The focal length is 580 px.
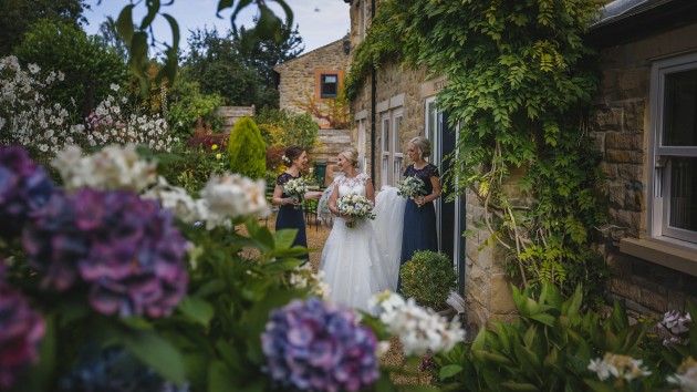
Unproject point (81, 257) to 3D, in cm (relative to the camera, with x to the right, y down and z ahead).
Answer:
(-42, 10, 90)

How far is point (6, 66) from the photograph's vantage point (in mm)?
5188

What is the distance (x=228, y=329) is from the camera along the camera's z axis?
4.15ft

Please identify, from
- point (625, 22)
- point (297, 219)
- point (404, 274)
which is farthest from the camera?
point (297, 219)

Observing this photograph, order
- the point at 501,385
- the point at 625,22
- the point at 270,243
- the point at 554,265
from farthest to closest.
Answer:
the point at 554,265 → the point at 625,22 → the point at 501,385 → the point at 270,243

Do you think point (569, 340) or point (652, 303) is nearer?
point (569, 340)

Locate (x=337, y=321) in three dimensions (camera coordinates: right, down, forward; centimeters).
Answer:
(-2, 23, 106)

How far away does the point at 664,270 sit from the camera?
3691 mm

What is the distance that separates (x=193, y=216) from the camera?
4.38 feet

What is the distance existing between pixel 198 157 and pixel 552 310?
33.3 feet

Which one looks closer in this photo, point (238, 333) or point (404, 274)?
point (238, 333)

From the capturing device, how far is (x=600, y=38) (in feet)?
14.2

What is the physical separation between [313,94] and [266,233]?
2431 cm

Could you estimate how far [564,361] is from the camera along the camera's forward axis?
2172 millimetres

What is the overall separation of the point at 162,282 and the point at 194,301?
7.0 inches

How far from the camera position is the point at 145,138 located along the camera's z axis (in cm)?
793

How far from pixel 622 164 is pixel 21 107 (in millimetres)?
5363

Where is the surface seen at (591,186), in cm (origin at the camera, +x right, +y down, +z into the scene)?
(192, -7, 457)

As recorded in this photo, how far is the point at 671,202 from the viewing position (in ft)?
12.6

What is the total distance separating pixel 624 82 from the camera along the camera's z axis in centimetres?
408

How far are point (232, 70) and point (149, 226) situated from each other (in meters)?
34.0

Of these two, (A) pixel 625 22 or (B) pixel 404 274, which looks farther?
(B) pixel 404 274

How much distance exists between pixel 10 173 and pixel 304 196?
243 inches
